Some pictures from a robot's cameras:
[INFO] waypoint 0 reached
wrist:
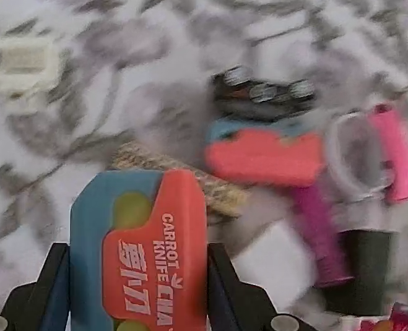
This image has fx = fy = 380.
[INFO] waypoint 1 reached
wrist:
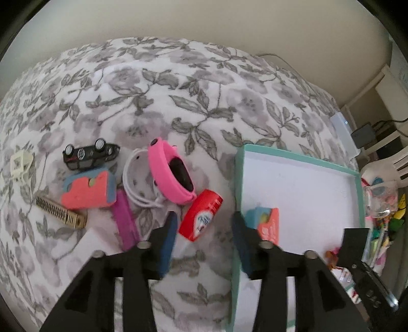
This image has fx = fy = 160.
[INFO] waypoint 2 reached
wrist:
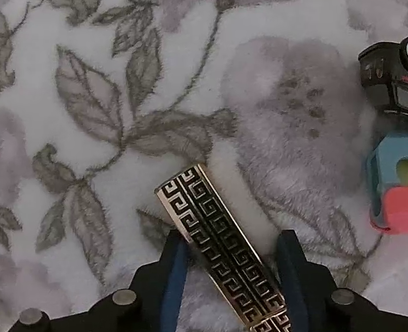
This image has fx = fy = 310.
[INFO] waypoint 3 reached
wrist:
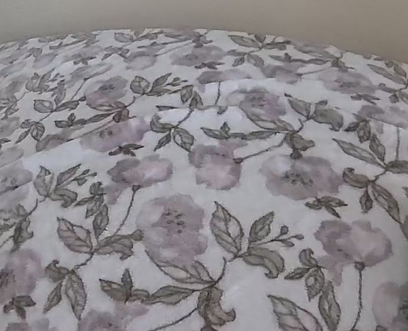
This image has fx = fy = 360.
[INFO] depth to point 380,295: 9.8 inches
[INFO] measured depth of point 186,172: 14.2 inches
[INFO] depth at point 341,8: 19.9 inches
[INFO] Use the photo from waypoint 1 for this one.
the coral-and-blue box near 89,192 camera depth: 4.8 inches
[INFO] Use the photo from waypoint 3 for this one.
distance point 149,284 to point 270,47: 15.6 inches
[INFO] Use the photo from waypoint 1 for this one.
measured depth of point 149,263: 2.6 inches
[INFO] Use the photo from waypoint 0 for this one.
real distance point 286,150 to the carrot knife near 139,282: 6.0 inches
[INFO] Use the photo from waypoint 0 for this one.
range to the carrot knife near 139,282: 3.9 inches
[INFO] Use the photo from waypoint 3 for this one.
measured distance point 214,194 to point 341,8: 15.2 inches
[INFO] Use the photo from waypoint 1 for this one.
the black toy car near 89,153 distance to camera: 5.2 inches
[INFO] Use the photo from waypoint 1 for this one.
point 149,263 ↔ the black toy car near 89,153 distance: 5.1 inches
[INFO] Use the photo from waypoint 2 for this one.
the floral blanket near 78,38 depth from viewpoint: 5.4 inches
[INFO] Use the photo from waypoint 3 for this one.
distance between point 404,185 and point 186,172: 8.6 inches
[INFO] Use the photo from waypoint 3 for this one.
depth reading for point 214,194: 13.3 inches
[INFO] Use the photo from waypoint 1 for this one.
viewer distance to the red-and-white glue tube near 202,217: 5.5 inches
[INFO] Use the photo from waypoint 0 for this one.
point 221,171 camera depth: 8.9 inches
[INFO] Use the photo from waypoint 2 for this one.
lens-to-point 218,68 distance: 5.1 inches
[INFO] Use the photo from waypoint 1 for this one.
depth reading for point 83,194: 4.8 inches
